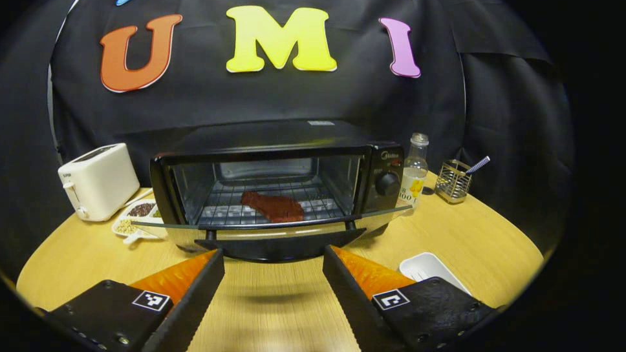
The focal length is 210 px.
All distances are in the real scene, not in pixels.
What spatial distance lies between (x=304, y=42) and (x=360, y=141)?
0.46 m

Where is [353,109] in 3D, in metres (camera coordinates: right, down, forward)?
(0.130, -0.227, 0.597)

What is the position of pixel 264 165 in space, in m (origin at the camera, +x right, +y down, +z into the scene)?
(-0.106, -0.025, 0.439)

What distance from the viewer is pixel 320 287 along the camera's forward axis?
0.792ft

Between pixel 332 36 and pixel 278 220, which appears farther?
pixel 332 36

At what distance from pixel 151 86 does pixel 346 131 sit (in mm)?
522

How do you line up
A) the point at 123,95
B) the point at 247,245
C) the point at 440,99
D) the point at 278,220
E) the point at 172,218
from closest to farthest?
the point at 247,245, the point at 172,218, the point at 278,220, the point at 123,95, the point at 440,99

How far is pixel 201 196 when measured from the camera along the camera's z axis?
0.30m

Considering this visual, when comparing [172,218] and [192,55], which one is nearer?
[172,218]

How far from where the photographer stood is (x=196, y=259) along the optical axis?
0.370 ft

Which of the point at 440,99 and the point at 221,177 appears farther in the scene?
the point at 440,99

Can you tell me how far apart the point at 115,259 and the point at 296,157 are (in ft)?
1.17

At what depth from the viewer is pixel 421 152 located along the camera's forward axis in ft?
1.16

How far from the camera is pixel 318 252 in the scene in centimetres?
15.1

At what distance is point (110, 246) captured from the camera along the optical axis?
21.6 cm

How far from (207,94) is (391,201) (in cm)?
50.9

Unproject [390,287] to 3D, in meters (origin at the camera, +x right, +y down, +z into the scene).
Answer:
(0.044, 0.066, 0.090)

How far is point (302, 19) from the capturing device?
0.46m

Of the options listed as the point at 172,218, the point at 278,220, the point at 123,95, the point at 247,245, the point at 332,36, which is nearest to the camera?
the point at 247,245

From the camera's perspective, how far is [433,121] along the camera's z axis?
2.286 ft

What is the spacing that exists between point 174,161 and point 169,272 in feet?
0.48

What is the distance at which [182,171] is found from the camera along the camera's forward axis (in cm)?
22.6

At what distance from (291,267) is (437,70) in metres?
0.90
